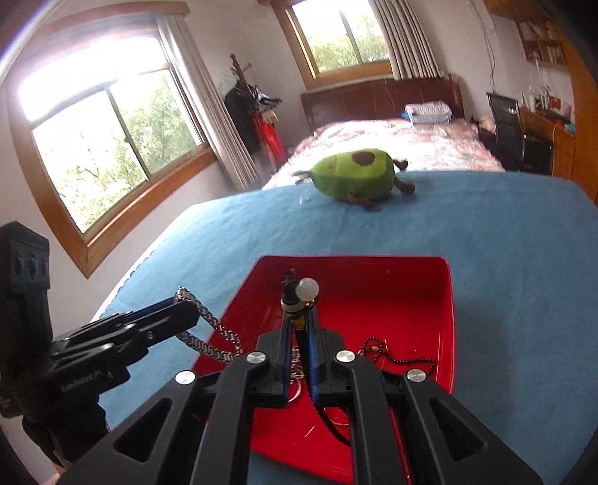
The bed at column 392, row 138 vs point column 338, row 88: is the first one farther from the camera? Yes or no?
No
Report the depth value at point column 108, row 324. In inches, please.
Approximately 5.0in
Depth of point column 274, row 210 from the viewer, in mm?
Approximately 582mm
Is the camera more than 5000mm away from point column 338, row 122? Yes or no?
No
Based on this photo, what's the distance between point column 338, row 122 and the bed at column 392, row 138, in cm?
Approximately 91.3cm
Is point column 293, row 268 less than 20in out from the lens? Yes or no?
Yes
